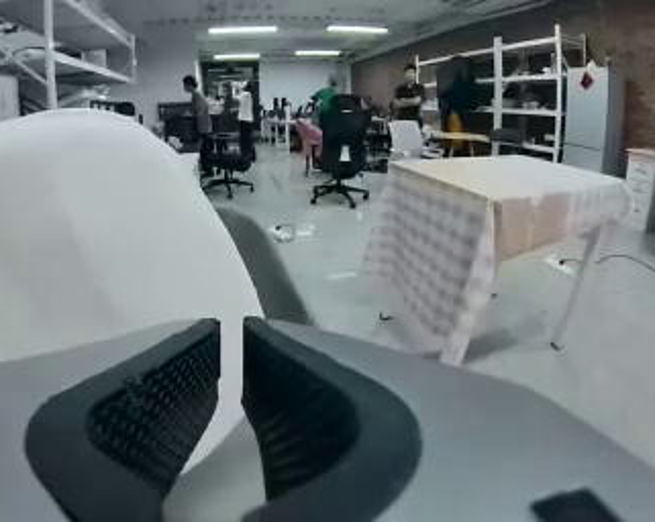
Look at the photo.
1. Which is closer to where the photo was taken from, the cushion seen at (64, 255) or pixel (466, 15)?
cushion seen at (64, 255)
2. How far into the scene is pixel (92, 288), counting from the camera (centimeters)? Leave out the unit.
17
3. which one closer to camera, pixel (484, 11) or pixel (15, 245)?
pixel (15, 245)
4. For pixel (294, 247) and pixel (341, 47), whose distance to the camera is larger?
pixel (341, 47)
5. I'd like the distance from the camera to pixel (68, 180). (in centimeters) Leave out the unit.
15
